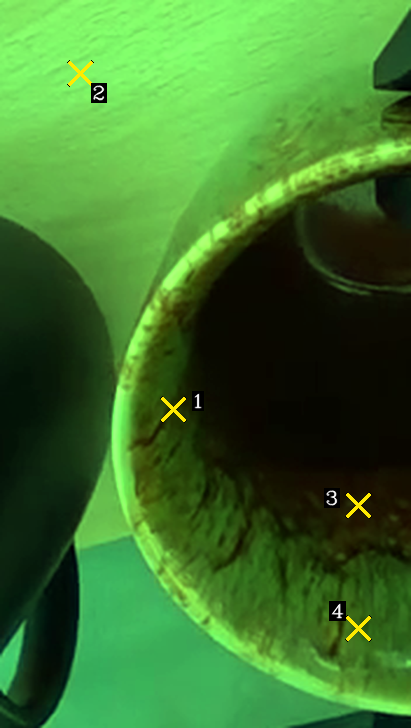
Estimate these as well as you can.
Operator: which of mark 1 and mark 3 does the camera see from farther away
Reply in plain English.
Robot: My answer is mark 3.
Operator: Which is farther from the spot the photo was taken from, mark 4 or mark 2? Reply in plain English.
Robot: My answer is mark 2.
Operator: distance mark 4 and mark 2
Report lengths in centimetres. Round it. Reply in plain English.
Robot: Around 14 cm.
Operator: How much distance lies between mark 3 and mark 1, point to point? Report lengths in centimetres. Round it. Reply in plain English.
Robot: Best guess: 5 cm.
